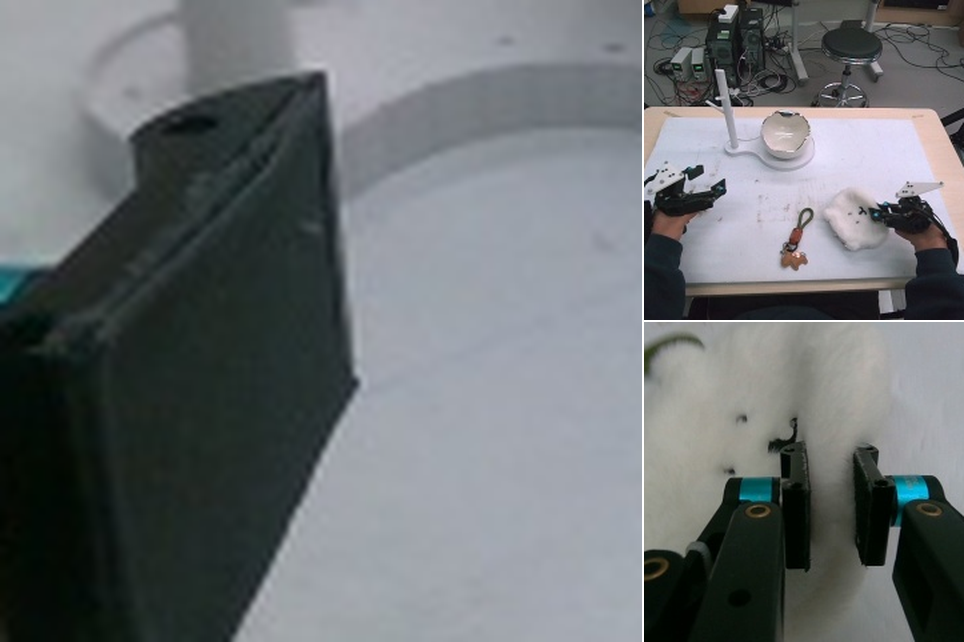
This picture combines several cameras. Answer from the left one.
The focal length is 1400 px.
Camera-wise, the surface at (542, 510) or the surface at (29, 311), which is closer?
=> The surface at (29, 311).
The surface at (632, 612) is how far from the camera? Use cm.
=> 19.2 cm.
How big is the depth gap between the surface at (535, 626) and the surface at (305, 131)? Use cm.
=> 9.4 cm.
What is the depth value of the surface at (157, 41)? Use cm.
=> 28.9 cm.
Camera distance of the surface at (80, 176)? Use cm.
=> 27.8 cm.
